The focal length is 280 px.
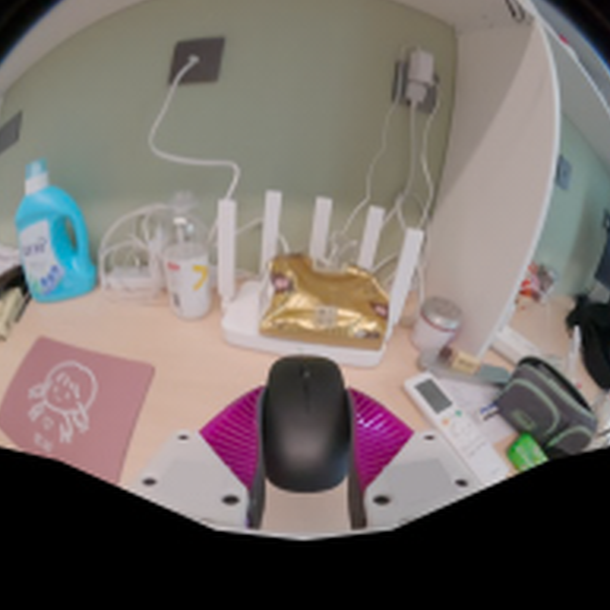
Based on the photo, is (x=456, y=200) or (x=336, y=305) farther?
(x=456, y=200)

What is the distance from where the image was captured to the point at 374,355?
0.352 m

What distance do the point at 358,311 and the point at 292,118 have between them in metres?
0.319

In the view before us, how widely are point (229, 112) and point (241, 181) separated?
125 mm

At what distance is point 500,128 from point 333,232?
355mm

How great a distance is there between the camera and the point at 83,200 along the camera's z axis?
0.382 meters

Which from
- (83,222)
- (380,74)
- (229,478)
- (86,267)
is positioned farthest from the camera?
(86,267)

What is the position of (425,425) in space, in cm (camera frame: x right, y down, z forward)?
(14.7, 14.9, 29.4)

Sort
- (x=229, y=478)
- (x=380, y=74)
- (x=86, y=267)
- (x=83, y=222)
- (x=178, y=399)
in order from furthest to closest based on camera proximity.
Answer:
(x=86, y=267) → (x=83, y=222) → (x=380, y=74) → (x=178, y=399) → (x=229, y=478)

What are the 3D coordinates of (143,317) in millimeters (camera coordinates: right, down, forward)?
(-258, 23, 391)

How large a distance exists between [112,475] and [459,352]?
0.458 meters

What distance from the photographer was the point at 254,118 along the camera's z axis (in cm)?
36.2

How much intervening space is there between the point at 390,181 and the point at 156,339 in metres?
0.467

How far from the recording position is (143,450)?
22.2cm

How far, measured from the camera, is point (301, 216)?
1.540ft

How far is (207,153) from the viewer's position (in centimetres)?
38.5

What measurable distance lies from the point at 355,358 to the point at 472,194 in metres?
0.320

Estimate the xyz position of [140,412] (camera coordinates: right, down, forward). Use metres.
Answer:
(-0.188, 0.127, 0.259)

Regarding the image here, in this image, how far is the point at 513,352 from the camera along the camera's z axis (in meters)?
0.382

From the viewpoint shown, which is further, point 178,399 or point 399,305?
point 399,305

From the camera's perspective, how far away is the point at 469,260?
0.385 m

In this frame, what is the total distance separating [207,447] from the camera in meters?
0.092

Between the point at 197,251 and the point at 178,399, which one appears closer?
the point at 178,399
